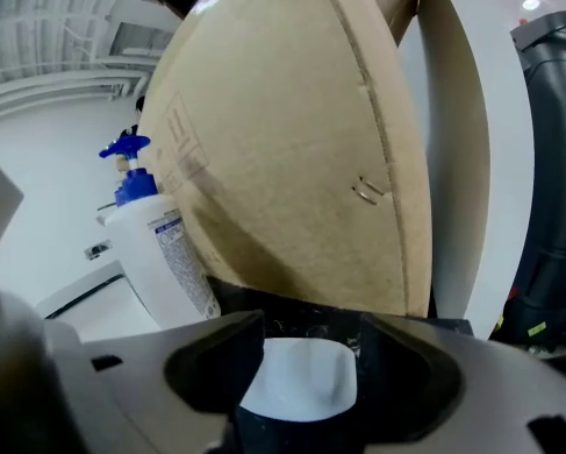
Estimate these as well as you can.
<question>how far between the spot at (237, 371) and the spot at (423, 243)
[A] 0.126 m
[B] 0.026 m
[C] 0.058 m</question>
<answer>[A] 0.126 m</answer>
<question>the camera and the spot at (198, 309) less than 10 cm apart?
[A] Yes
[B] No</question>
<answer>[B] No</answer>
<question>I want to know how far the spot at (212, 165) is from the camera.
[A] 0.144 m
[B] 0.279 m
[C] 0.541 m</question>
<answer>[A] 0.144 m</answer>
